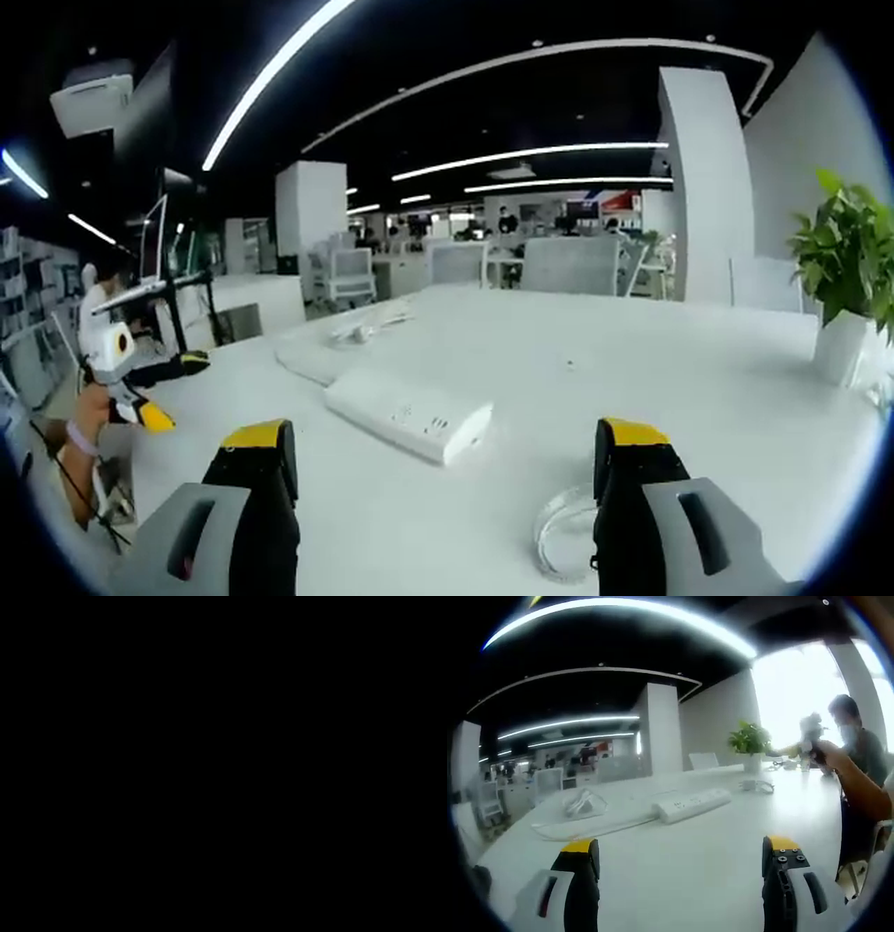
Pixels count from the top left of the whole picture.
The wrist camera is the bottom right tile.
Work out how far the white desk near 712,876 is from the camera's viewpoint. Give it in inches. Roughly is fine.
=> Close to 5 inches.
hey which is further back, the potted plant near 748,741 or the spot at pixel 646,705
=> The spot at pixel 646,705, I'd say.
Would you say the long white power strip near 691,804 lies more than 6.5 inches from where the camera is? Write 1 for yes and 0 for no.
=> 1
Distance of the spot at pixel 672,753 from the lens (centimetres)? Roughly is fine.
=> About 294 centimetres.
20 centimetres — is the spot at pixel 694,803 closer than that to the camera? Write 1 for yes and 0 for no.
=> 0
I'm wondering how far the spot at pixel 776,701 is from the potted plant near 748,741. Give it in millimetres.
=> Close to 1636 millimetres.
